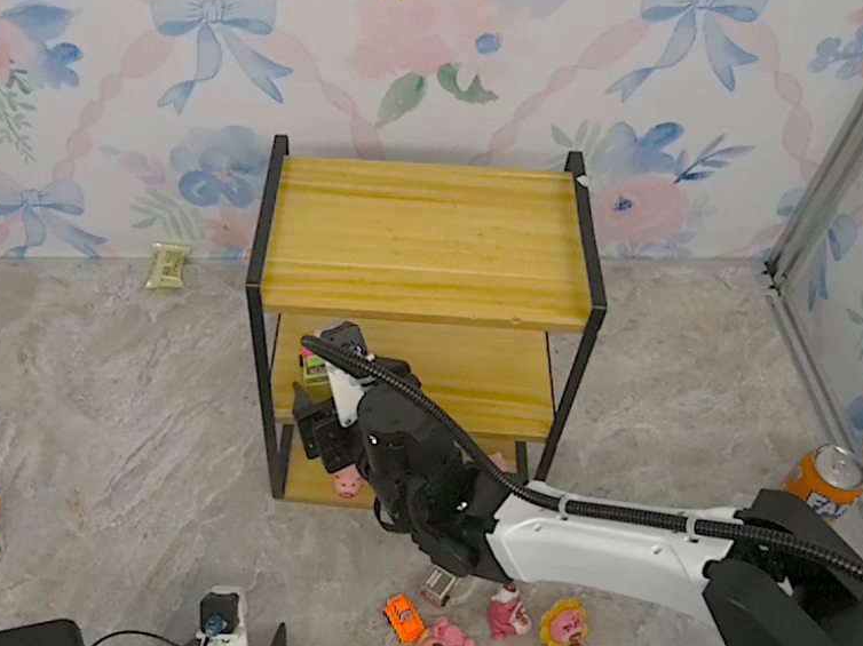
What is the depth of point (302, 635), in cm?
89.2
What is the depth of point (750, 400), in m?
1.078
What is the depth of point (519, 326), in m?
0.712
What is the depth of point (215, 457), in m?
1.025
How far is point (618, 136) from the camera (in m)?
1.095
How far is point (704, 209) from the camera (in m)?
1.192
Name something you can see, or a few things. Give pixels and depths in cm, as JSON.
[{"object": "wooden three-tier shelf", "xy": [489, 279], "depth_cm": 74.6}, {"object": "orange soda can", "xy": [829, 478], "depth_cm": 88.3}, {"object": "pink bear sunflower toy", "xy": [565, 629], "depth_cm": 84.7}, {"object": "small green packet", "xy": [166, 271], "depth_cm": 119.9}, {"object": "orange toy truck", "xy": [400, 613], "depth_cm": 88.4}, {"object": "pink bear cream toy", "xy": [508, 615], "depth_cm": 86.2}]
